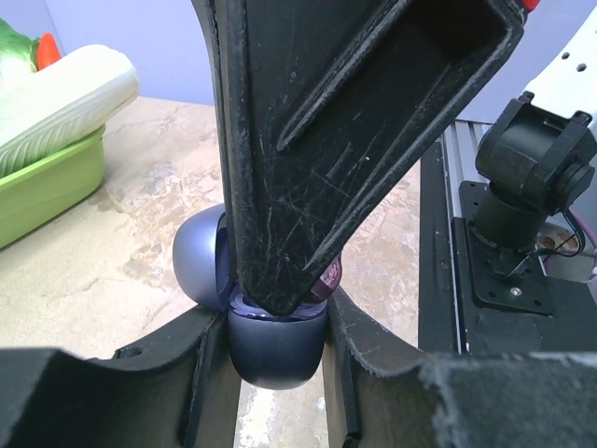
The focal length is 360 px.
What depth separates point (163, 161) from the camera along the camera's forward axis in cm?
51.4

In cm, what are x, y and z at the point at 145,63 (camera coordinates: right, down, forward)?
(-29.9, -30.6, 67.6)

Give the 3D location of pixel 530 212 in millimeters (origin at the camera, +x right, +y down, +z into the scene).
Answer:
(214, -14, 341)

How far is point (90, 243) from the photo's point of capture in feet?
1.283

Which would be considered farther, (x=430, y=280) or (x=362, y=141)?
(x=430, y=280)

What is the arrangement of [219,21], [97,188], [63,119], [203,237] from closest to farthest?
[219,21] < [203,237] < [63,119] < [97,188]

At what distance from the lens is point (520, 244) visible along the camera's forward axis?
1.199ft

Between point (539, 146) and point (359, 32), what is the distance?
0.948 ft

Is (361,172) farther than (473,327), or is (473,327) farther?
(473,327)

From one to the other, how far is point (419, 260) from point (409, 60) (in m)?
0.344

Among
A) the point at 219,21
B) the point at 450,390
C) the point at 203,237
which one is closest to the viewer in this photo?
the point at 450,390

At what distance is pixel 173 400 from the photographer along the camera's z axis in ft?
0.209

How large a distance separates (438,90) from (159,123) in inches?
23.60

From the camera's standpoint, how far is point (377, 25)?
7.3 centimetres

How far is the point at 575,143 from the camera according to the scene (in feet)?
0.909

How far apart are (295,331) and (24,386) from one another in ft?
0.208

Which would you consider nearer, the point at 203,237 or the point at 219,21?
the point at 219,21

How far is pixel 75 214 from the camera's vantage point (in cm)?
42.4

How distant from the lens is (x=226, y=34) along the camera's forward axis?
6.9 cm

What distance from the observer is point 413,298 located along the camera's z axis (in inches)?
13.77

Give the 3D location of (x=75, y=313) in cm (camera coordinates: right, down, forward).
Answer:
(-20.7, 7.8, 32.5)

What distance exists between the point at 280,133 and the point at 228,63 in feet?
0.054

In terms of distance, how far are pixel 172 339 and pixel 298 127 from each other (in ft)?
0.174
